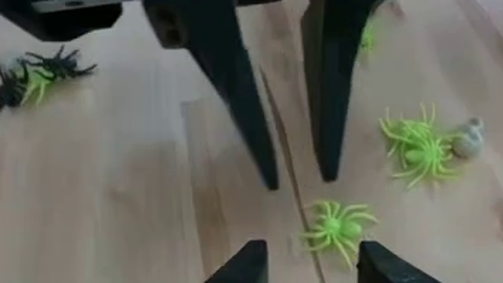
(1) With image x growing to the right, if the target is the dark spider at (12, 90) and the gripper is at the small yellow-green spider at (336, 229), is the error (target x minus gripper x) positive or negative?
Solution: Negative
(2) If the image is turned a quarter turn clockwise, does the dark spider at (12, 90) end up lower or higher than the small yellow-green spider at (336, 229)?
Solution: Higher
